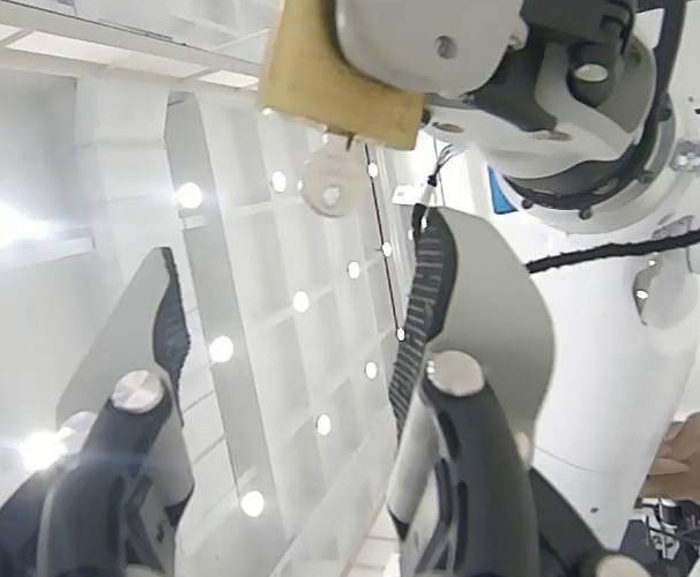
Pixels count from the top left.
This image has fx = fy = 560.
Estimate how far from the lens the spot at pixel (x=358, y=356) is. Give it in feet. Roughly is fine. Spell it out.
twenty-one feet
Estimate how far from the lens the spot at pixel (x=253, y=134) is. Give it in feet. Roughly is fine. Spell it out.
seventeen feet
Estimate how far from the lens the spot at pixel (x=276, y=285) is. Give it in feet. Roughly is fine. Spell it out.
eighteen feet
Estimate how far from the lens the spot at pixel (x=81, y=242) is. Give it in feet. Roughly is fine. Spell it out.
thirteen feet
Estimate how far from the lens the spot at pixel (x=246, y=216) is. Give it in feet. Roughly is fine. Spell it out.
seventeen feet
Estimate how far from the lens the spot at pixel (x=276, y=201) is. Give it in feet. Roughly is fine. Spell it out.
eighteen feet
